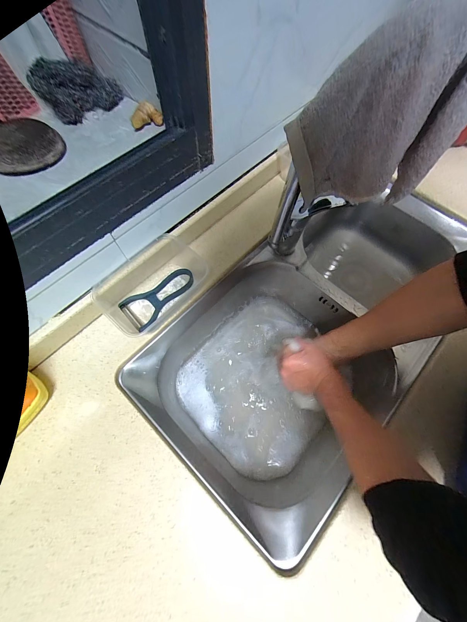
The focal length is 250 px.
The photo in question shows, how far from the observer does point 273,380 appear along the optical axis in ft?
1.599

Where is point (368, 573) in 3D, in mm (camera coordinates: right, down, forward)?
(170, 332, 310)

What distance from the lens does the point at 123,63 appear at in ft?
1.228

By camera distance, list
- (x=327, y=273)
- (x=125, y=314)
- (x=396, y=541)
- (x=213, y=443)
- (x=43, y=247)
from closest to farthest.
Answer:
(x=396, y=541) → (x=43, y=247) → (x=125, y=314) → (x=213, y=443) → (x=327, y=273)

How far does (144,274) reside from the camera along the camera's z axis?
43.9cm

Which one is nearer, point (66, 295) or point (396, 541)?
point (396, 541)

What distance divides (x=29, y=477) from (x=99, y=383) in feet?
0.468

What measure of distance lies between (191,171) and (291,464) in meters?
0.567

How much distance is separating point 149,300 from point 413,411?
18.13 inches

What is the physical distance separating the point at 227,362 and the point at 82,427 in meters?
0.297

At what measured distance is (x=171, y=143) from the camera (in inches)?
12.68

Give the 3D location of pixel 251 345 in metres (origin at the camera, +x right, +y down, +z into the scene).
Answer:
(0.042, 0.084, 0.585)

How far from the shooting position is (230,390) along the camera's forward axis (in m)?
0.547

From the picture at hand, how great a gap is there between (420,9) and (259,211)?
1.143 feet

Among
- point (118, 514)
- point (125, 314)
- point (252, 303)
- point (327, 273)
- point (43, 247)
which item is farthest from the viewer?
point (327, 273)

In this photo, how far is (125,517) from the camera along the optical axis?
0.324 m

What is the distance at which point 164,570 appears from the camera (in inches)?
12.04

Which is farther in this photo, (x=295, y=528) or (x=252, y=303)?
(x=252, y=303)

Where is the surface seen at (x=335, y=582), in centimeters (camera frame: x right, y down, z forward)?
(12.6, 33.7, 30.4)

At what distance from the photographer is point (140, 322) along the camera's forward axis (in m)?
0.423

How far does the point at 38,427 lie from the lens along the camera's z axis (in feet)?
1.176

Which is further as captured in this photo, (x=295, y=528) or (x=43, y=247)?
(x=295, y=528)

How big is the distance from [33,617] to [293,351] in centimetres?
47.1
